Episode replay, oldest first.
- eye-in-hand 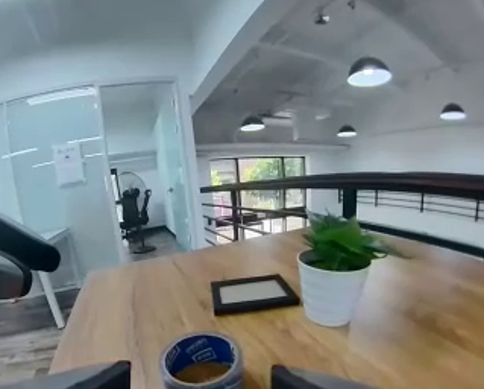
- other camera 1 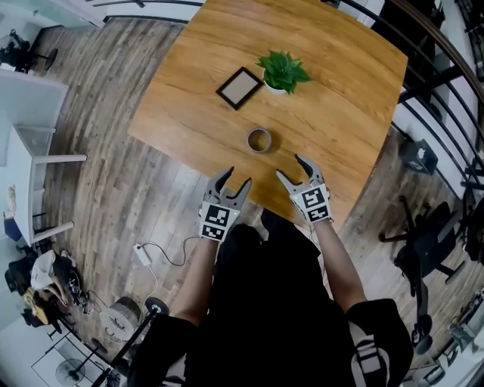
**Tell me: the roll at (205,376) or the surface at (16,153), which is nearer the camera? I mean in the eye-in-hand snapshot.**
the roll at (205,376)

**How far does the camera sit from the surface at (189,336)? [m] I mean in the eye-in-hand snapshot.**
0.23 m

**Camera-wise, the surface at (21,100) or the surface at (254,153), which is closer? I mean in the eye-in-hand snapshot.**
the surface at (21,100)

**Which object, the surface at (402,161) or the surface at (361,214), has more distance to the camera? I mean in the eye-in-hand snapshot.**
the surface at (361,214)

